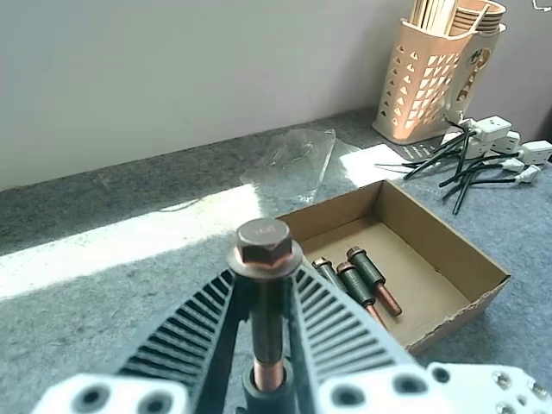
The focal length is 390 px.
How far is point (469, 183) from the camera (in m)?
0.508
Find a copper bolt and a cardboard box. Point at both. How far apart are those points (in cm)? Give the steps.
Copper bolt: pixel (267, 374), depth ≈ 12.2 cm
Cardboard box: pixel (442, 280), depth ≈ 38.2 cm
Difference in the image plane ≈ 16.6 cm
Depth difference = 38.2 − 12.2 = 26.0 cm
Total distance = √(difference in the image plane² + depth difference²) = √(16.6² + 26.0²) = 30.8 cm
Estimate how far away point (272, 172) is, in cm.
49.9
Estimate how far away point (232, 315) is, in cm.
10.9
